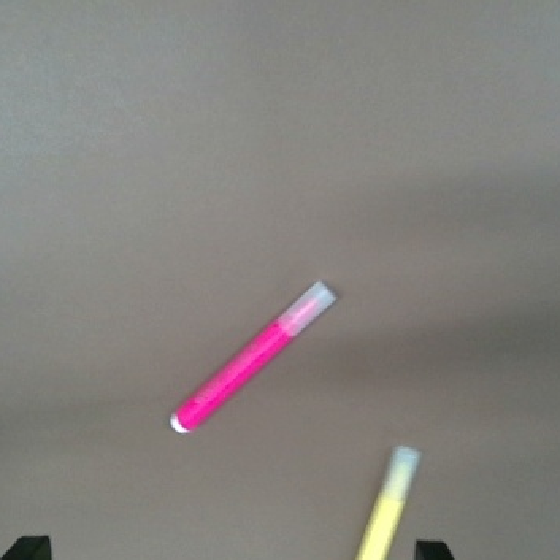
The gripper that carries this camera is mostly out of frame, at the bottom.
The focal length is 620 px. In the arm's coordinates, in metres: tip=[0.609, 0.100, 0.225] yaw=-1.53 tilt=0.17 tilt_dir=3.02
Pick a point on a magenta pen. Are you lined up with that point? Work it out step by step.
Magenta pen: at (281, 332)
Where the gripper would land: (268, 324)
Offset right in the image ≈ 0.008 m
Offset up in the image ≈ -0.003 m
Image right, in the arm's axes = (cos(yaw), sin(yaw)) = (cos(-1.53), sin(-1.53)) = (0.041, -0.999)
Image up, in the arm's axes = (-sin(yaw), cos(yaw)) = (0.999, 0.041)
Move = offset right * image right + offset up * image up = 0.008 * (0.041, -0.999) + (-0.003) * (0.999, 0.041) = (-0.003, -0.008) m
Target = tip + move = (0.609, 0.100) + (-0.003, -0.008) = (0.606, 0.092) m
Distance to move = sqrt((-0.003)^2 + (-0.008)^2) = 0.009 m
Lined up (within 0.02 m)? 0.009 < 0.02, so yes
